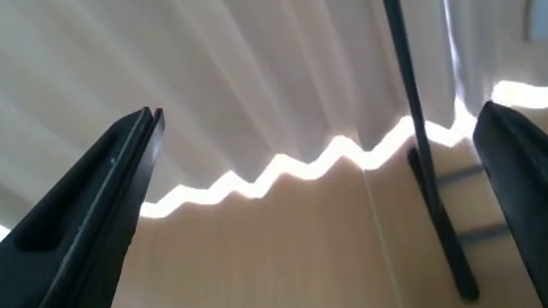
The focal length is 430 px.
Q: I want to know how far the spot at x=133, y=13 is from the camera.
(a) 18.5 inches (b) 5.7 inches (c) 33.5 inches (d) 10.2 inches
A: c
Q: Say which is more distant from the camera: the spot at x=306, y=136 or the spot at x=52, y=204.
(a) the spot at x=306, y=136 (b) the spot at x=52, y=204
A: a
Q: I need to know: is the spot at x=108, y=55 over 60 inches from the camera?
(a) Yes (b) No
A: b
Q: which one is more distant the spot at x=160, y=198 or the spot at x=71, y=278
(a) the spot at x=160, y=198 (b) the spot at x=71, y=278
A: a
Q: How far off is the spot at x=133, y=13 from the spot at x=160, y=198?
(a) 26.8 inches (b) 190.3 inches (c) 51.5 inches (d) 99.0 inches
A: a
